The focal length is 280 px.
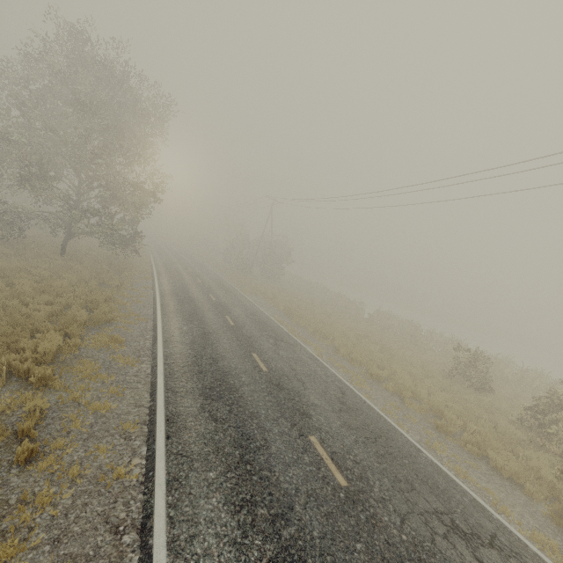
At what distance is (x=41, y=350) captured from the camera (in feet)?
24.9

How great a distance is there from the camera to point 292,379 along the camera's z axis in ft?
33.9

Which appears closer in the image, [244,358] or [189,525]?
[189,525]

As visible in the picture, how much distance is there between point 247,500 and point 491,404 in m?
13.1

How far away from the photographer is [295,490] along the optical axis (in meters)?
5.50

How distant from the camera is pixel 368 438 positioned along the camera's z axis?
26.1 feet

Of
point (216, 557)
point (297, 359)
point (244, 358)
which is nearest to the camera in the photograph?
point (216, 557)

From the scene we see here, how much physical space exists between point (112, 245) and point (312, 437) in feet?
70.4

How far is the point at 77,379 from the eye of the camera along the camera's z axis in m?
7.49

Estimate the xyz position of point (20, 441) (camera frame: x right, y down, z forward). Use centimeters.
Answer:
(-489, 299, 527)

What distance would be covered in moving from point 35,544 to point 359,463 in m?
6.05

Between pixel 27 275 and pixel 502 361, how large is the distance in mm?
29966

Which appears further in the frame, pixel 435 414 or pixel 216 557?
pixel 435 414

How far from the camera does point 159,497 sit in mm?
4754

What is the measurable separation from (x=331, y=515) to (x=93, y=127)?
66.4 feet

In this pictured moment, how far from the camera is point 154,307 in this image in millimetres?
14914

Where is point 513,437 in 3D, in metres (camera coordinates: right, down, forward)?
(8.72, 5.88, 10.59)

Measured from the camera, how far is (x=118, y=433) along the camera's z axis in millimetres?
6074

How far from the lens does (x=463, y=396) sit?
13.7 m

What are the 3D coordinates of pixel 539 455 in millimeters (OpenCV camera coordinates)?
(8556, 5757, 9328)

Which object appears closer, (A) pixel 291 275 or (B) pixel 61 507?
(B) pixel 61 507

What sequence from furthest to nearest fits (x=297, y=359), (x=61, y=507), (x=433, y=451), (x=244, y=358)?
(x=297, y=359) > (x=244, y=358) > (x=433, y=451) > (x=61, y=507)
